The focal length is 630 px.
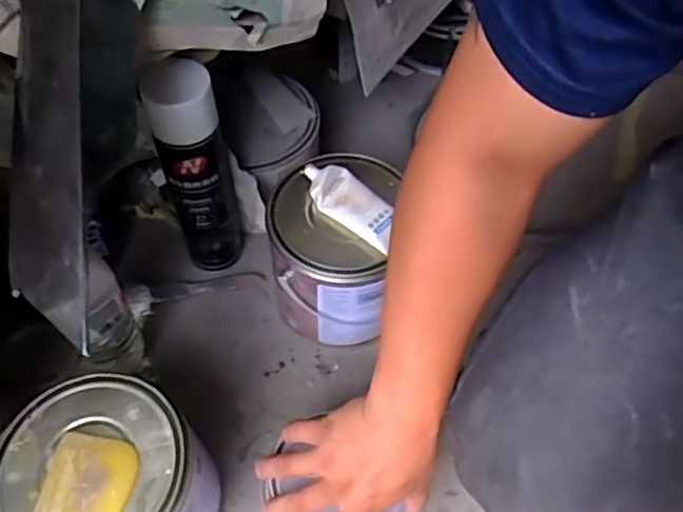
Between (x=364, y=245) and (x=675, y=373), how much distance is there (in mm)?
310

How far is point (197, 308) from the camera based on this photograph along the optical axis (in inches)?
29.49

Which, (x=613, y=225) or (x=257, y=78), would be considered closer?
(x=613, y=225)

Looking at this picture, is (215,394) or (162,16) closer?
(162,16)

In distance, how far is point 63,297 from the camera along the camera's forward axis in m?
0.391

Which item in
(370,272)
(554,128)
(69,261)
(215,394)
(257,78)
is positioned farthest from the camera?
(257,78)

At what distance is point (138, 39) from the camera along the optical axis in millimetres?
503

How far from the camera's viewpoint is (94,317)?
58.4cm

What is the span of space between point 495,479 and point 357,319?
0.990 feet

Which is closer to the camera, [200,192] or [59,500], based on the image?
[59,500]

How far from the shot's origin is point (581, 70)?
295mm

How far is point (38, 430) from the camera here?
1.680ft

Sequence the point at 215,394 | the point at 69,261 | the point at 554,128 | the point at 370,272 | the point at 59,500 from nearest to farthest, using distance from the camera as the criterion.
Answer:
1. the point at 554,128
2. the point at 69,261
3. the point at 59,500
4. the point at 370,272
5. the point at 215,394

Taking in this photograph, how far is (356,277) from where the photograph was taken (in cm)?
60.4

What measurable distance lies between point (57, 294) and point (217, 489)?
317 mm

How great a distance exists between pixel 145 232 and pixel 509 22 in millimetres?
597

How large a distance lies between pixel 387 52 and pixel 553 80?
439mm

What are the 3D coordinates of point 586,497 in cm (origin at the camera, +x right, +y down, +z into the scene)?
(14.3, 14.1, 37.0)

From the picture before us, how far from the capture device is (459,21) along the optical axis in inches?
36.21

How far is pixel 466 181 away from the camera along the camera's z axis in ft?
1.223

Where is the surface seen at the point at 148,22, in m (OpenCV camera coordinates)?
(-0.154, -0.186, 0.505)

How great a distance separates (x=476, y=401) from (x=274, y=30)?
350 mm

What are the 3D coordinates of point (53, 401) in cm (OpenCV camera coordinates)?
(-23.8, 12.0, 52.4)
